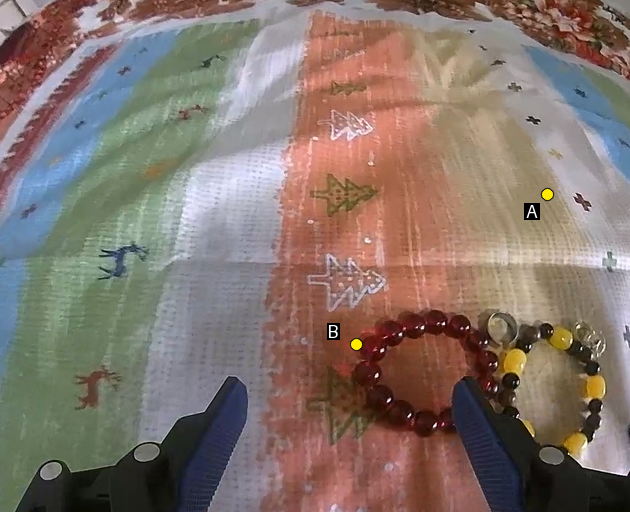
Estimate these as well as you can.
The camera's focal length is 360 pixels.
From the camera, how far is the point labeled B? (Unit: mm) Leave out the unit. 180
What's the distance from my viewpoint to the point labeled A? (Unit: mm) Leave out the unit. 234
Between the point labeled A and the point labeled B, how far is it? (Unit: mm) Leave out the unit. 192
